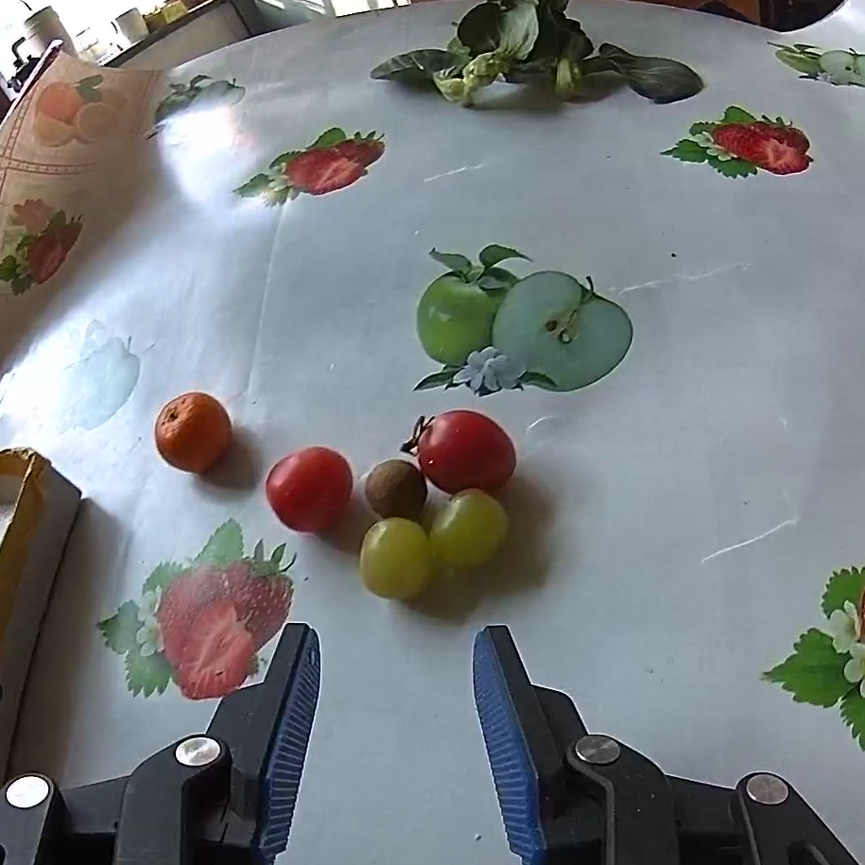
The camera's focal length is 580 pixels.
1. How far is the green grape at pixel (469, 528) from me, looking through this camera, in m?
0.179 m.
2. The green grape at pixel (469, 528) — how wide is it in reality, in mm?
25 mm.
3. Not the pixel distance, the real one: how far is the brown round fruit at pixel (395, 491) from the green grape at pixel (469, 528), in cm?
3.2 cm.
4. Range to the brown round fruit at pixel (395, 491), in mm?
199 mm.
